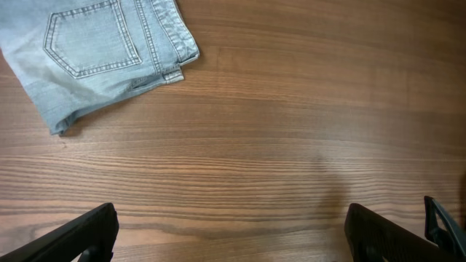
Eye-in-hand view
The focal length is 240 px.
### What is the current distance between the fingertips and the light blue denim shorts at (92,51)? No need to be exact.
40 cm.

